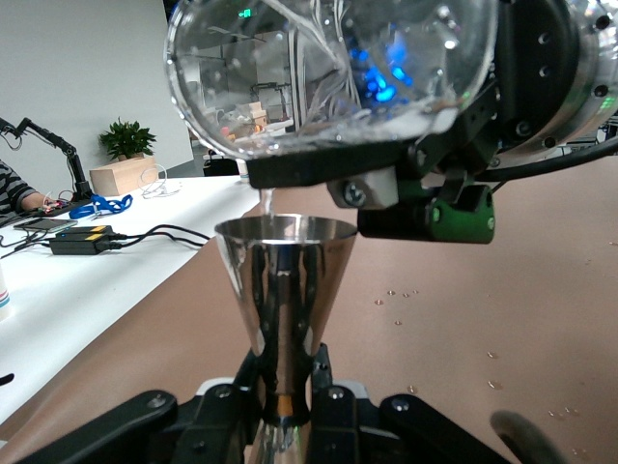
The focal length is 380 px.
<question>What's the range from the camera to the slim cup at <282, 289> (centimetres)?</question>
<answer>10.6</answer>
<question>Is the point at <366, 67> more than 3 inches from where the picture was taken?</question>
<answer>Yes.</answer>
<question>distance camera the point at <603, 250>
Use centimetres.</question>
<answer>54.2</answer>
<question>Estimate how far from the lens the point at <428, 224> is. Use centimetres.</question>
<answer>16.0</answer>
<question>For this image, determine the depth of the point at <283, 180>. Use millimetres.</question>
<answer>121</answer>
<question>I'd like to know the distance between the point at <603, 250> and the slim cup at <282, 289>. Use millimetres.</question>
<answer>615</answer>
